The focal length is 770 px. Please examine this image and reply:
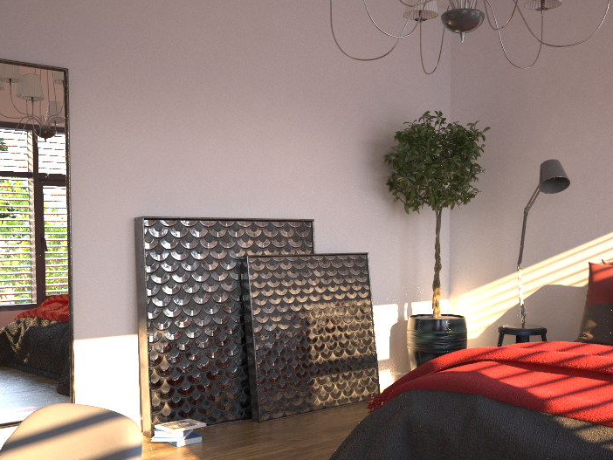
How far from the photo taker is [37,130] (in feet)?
13.5

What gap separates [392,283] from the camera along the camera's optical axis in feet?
18.9

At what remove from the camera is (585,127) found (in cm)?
526

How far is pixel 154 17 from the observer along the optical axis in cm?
456

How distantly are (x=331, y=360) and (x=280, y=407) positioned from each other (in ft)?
1.65

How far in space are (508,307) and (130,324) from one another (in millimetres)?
2835

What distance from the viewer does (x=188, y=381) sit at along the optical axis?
451cm

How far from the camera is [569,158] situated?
535 cm

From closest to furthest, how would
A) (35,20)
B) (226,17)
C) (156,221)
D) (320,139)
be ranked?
(35,20), (156,221), (226,17), (320,139)

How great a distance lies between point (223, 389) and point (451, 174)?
2.08 m

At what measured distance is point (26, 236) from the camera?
407 cm

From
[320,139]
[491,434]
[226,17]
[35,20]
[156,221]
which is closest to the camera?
[491,434]

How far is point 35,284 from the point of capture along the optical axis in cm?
409

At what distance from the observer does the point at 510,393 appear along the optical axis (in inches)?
121

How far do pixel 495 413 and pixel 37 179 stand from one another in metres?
2.60

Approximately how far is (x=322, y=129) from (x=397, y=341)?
1703 millimetres

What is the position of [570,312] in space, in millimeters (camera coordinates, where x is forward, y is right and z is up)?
(5323, 1859, -582)

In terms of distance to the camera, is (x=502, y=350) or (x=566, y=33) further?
(x=566, y=33)

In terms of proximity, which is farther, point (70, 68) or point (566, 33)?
point (566, 33)

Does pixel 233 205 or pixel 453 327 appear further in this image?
pixel 453 327

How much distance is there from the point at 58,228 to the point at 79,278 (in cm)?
30

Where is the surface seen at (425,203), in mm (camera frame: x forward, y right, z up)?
(6011, 931, 204)

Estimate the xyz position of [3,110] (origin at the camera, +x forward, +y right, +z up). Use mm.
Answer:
(4016, -1512, 595)
